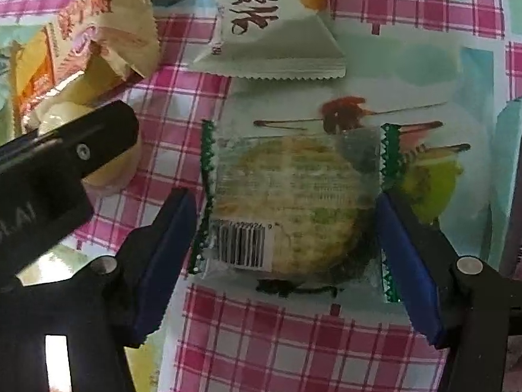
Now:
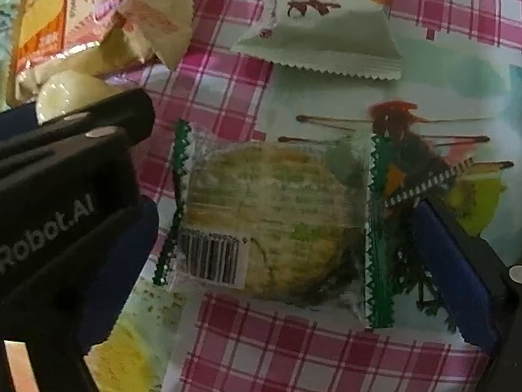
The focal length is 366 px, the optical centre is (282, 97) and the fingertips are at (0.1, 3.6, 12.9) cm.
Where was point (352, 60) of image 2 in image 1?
[297, 64]
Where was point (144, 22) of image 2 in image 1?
[116, 43]
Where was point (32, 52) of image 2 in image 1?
[30, 96]
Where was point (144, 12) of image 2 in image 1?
[114, 35]
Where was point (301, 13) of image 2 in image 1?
[243, 29]
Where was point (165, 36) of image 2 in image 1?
[138, 51]
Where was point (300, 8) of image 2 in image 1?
[242, 25]
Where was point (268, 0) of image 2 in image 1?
[219, 20]
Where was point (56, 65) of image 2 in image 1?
[52, 99]
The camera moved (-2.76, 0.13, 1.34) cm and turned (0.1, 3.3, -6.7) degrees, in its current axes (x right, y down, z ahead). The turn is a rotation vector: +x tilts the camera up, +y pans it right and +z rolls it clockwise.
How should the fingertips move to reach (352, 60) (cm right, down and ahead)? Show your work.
Match in image 1: (297, 64)
Lens distortion: small
With the camera's turn undone = (297, 64) rotated by (-0.1, -3.3, 6.7) degrees = (280, 65)
Shift in x = 280 - 352 = -72 px
Pixels from centre = 280 - 282 = -2 px
Depth = (focal length · move right - pixels from centre · move ahead) / shift = (366 · (-2.76) - (-2) · 1.34) / (-72) = (-1010.16 - (-2.68)) / (-72) = -1007.48 / (-72) = 14.0 cm
Right of the camera = (x - centre x) · depth / focal length = (352 - 282) · 14.0 / 366 = 2.7 cm
Down from the camera = (y - centre y) · depth / focal length = (60 - 97) · 14.0 / 366 = -1.4 cm
Offset = (right, down, depth) - fingertips = (2.7, -1.4, 14.0) - (0.1, 3.6, 12.9) = (2.6, -5.0, 1.1) cm
If I closed now, would that point be between the fingertips? no
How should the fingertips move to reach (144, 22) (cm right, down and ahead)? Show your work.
Match in image 1: (116, 43)
Lens distortion: too large to triangulate
Depth by eye ≈ 12.8 cm
Right of the camera ≈ -5.2 cm
Down from the camera ≈ -2.8 cm
Offset = (right, down, depth) - fingertips = (-5.2, -2.8, 12.8) - (0.1, 3.6, 12.9) = (-5.3, -6.4, -0.1) cm
If I closed now, would that point be between the fingertips? no
